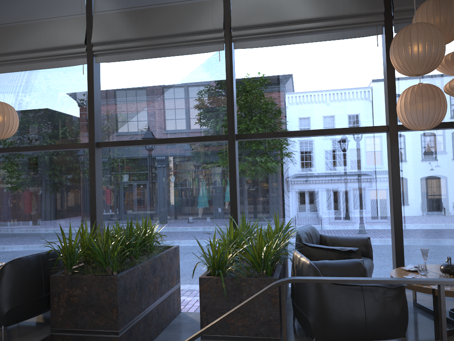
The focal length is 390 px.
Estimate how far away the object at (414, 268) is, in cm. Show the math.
Endpoints: (401, 268), (426, 268)
Actual span ≈ 25.7 cm
Apparent span = 426 - 401 = 25 px
Distance = focal length · actual span / apparent span = 390 · 25.7 / 25 = 400.9 cm
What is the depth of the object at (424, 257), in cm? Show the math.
Endpoints: (420, 248), (425, 264)
Actual span ≈ 16.8 cm
Apparent span = √((425 - 420)² + (264 - 248)²) = 17 px
Distance = focal length · actual span / apparent span = 390 · 16.8 / 17 = 385.4 cm
